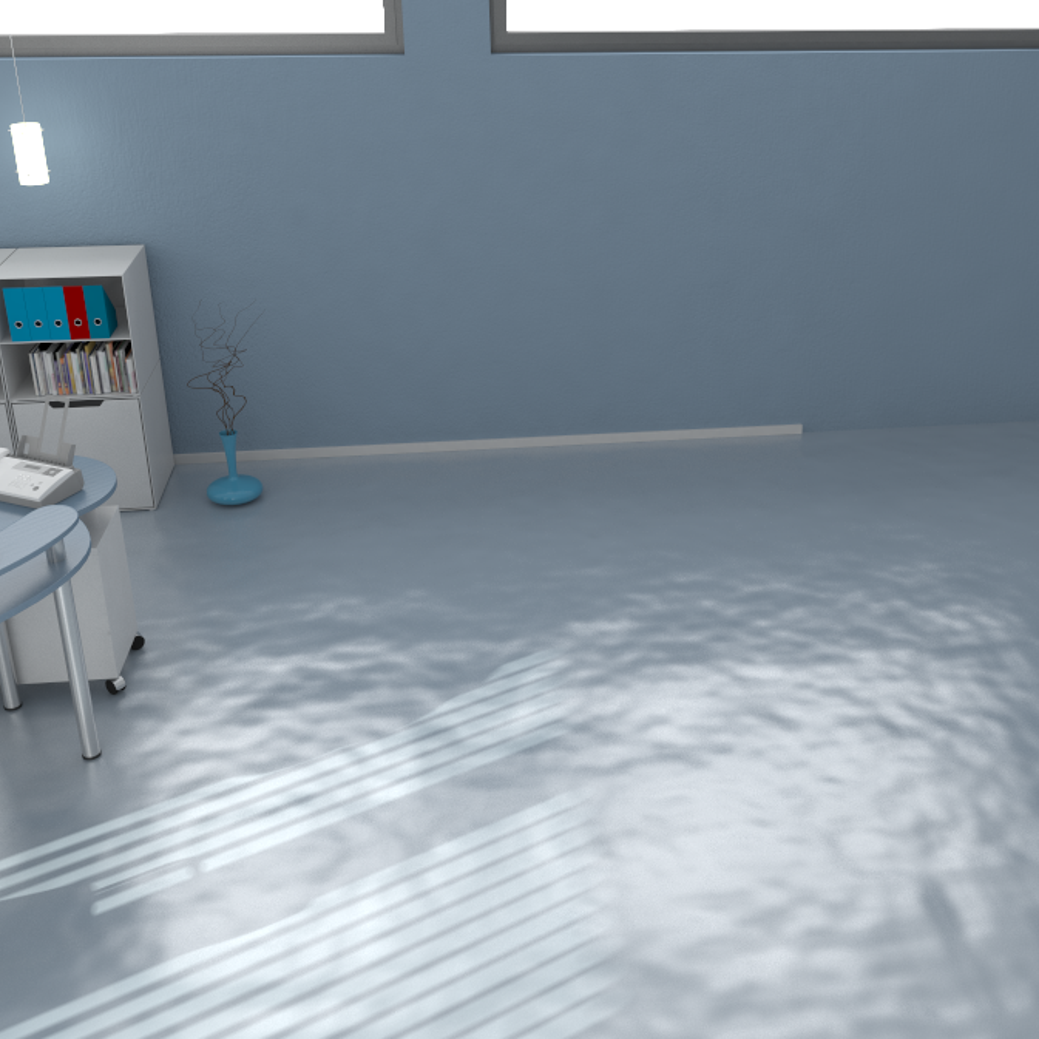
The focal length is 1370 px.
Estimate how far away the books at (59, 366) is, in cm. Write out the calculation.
Edges: (60, 343), (60, 395)
Real span ≈ 23.9 cm
Apparent span = 395 − 343 = 52 px
Distance = focal length × real span ÷ apparent span = 1370 × 23.9 ÷ 52 = 629.7 cm
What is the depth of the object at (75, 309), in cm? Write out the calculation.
Edges: (72, 285), (81, 339)
Real span ≈ 24.6 cm
Apparent span = √((81 − 72)² + (339 − 285)²) = 55 px
Distance = focal length × real span ÷ apparent span = 1370 × 24.6 ÷ 55 = 612.8 cm
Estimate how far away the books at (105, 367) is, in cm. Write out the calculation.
Edges: (104, 341), (105, 393)
Real span ≈ 23.9 cm
Apparent span = √((105 − 104)² + (393 − 341)²) = 52 px
Distance = focal length × real span ÷ apparent span = 1370 × 23.9 ÷ 52 = 629.7 cm
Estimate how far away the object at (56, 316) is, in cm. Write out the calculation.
Edges: (52, 286), (60, 340)
Real span ≈ 24.7 cm
Apparent span = √((60 − 52)² + (340 − 286)²) = 55 px
Distance = focal length × real span ÷ apparent span = 1370 × 24.7 ÷ 55 = 615.3 cm
